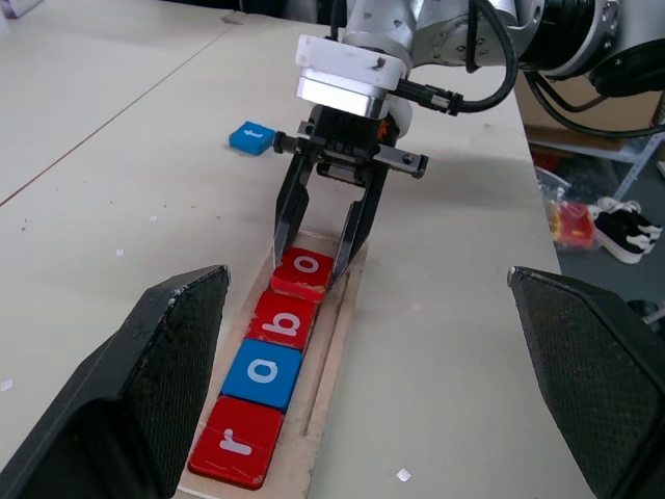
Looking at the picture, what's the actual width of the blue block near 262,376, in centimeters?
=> 3.0 cm
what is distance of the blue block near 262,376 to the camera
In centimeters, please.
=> 18.8 cm
